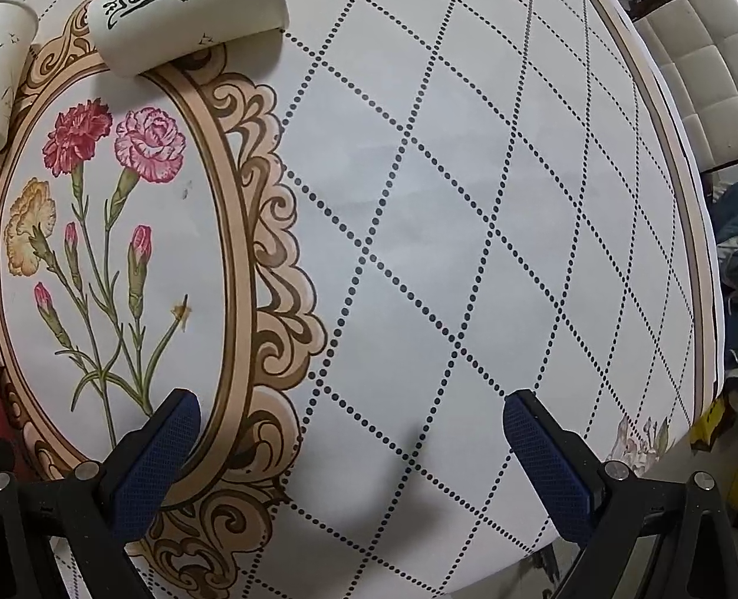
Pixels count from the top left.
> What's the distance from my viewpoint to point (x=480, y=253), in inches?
7.0 inches
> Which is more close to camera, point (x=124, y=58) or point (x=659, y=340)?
point (x=124, y=58)
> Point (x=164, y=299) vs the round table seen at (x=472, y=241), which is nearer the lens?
point (x=164, y=299)
